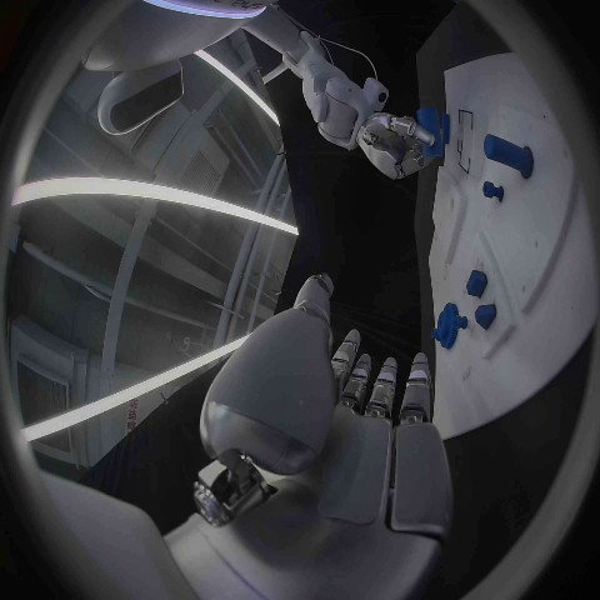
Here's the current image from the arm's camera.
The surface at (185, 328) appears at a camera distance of 87.7 inches.
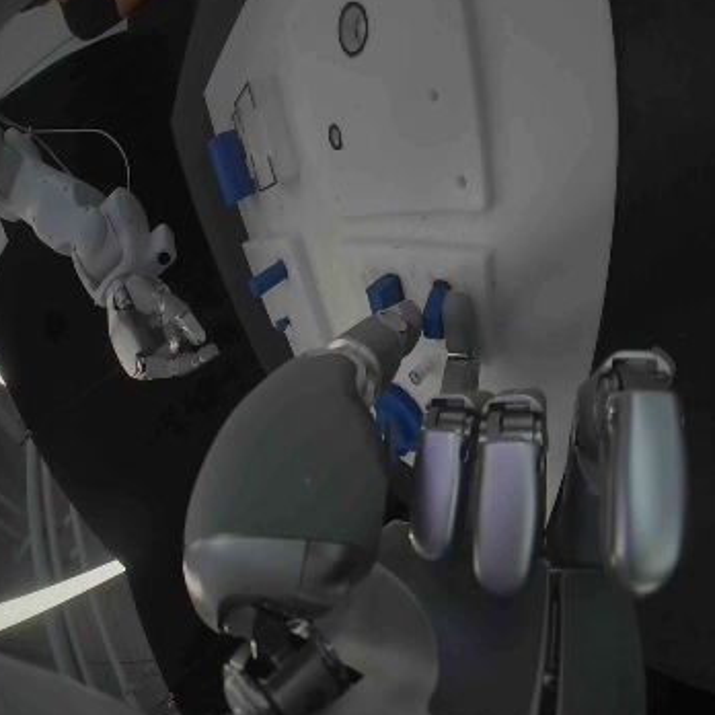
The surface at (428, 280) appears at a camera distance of 5.6 inches.
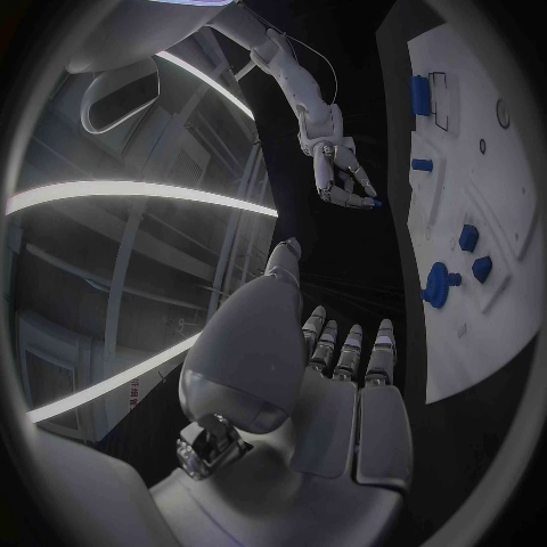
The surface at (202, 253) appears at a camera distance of 93.2 inches.
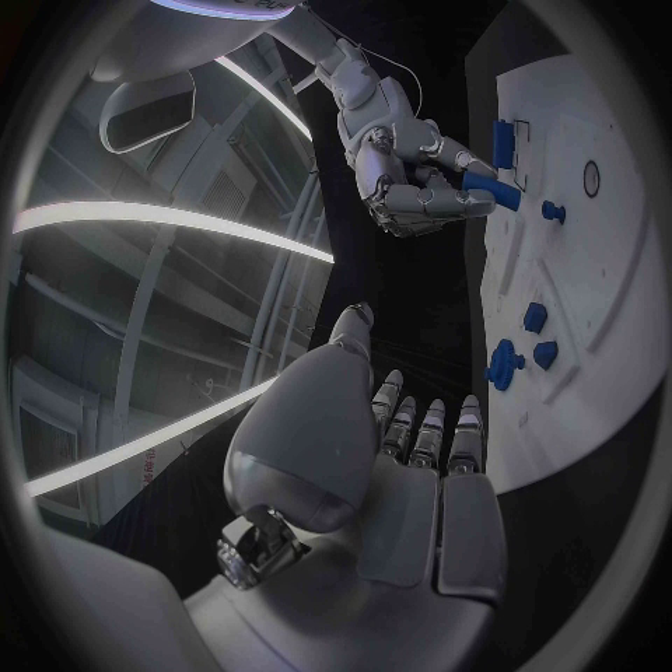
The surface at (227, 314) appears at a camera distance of 87.0 inches.
